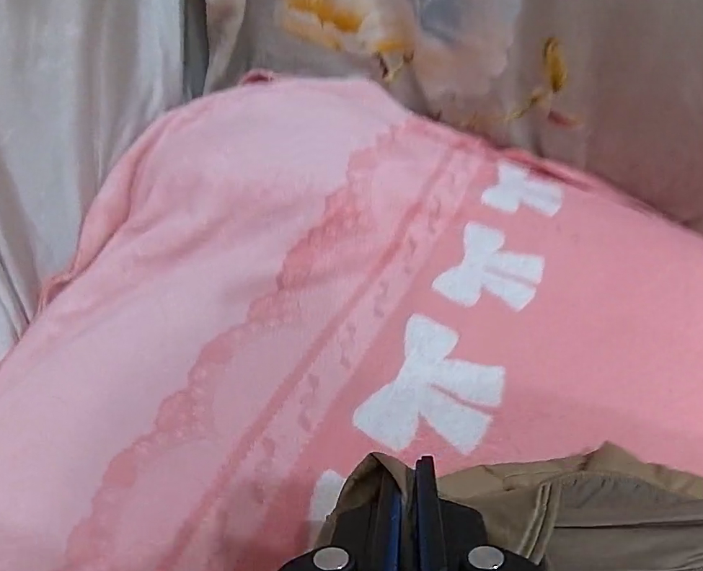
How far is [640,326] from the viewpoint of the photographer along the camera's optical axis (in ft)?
1.138

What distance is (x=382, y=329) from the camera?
1.140 ft

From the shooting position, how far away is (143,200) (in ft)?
1.410

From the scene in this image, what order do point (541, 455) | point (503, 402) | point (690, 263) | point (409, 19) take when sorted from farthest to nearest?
point (409, 19), point (690, 263), point (503, 402), point (541, 455)

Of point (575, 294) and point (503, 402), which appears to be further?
point (575, 294)

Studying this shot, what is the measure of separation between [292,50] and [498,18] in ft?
0.853

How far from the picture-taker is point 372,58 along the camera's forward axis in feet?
1.699

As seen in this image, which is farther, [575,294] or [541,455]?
[575,294]

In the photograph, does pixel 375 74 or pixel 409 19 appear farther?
pixel 375 74

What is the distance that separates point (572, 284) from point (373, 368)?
21.5cm

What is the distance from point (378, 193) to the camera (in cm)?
42.1

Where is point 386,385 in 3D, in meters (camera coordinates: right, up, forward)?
(0.024, -0.070, 0.305)

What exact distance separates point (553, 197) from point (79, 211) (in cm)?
53.1

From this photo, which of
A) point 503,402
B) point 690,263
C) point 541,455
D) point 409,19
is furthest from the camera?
point 409,19

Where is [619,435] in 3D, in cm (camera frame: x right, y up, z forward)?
(19.5, -10.5, 26.9)

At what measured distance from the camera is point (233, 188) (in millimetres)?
410

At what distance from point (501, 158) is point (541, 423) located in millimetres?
363

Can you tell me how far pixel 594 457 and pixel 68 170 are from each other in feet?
1.726

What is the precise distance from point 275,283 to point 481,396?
19.9 cm

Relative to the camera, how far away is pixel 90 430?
27.8 cm

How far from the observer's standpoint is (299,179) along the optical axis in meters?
0.413

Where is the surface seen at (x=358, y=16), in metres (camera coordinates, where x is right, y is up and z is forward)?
(-0.002, 0.331, 0.473)

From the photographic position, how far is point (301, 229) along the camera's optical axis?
404 mm
